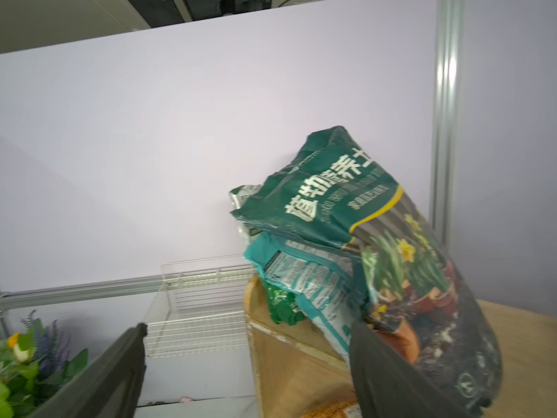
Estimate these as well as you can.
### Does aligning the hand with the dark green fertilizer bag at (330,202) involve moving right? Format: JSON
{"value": true}

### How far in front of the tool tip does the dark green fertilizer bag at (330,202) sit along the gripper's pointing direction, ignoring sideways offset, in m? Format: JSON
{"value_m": 0.162}

